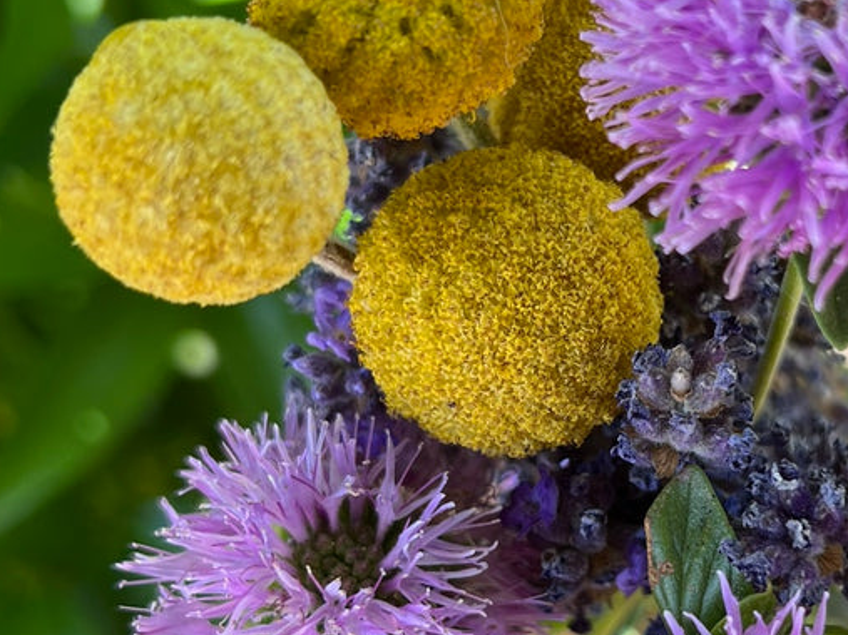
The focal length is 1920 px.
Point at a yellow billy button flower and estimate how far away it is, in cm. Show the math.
Position in the image: (505, 301)
Edge pixels: (405, 416), (606, 184)
Apparent size = √((606 - 405)² + (416 - 184)²) = 307 px
Actual size ≈ 3.1 cm
Distance from the camera = focal length × actual size / apparent size = 1920 × 3.1 / 307 = 19.4 cm
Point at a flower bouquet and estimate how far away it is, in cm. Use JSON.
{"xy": [616, 391], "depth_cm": 19.8}
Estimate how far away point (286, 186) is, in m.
0.173
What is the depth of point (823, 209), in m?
0.178
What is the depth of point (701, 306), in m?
0.209
